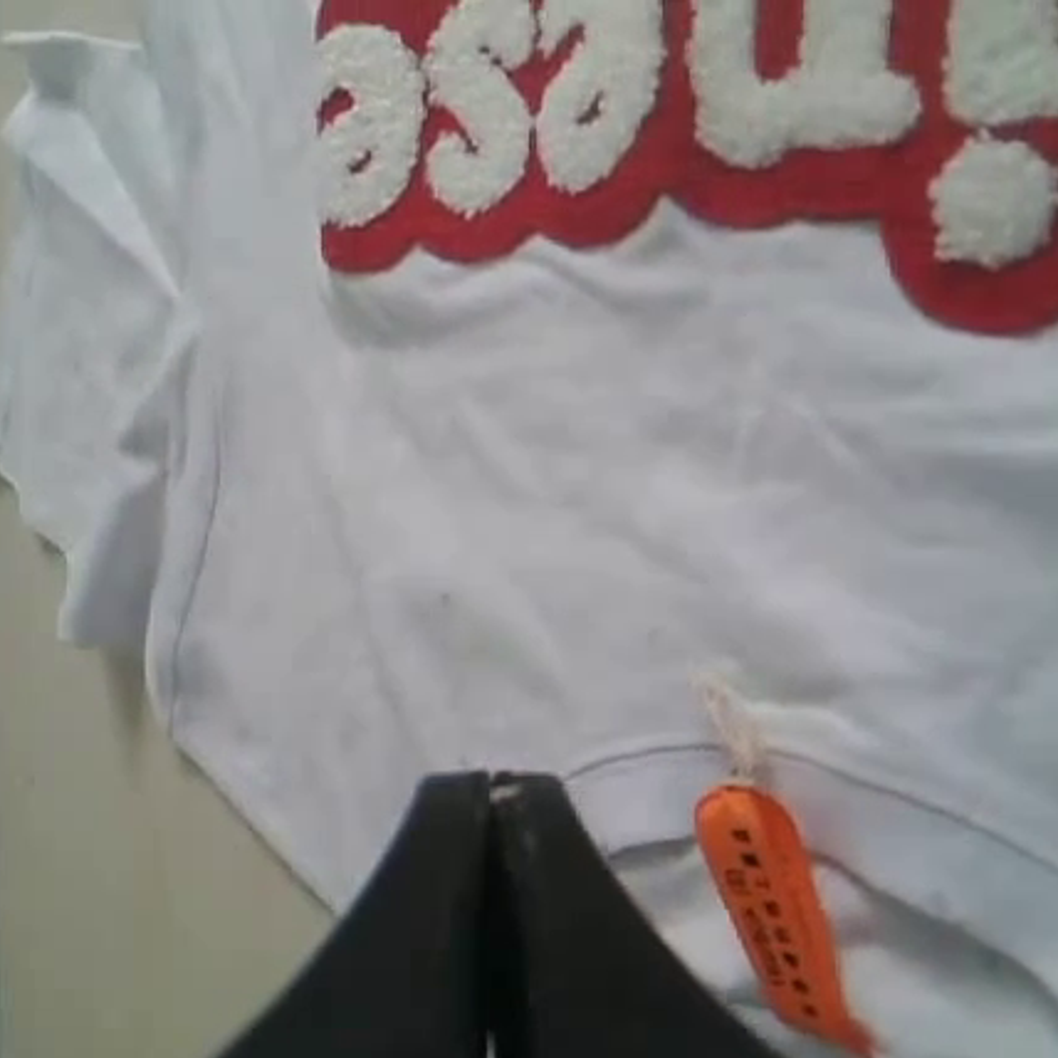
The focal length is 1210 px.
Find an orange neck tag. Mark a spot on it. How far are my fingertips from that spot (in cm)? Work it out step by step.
Where the fingertips would meet: pixel (502, 862), depth ≈ 12.0 cm
Orange neck tag: pixel (779, 915), depth ≈ 21.7 cm
Ahead = object depth - fingertip depth = 21.7 - 12.0 = 9.7 cm
Right of the fingertips ≈ 5.1 cm
Down from the fingertips ≈ 3.5 cm
Straight-line distance = √(ahead² + right² + down²) = √(9.7² + 5.1² + 3.5²) = 11.5 cm
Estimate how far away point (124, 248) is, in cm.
40.3
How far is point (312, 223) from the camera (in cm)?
32.5
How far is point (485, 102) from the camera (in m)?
0.27
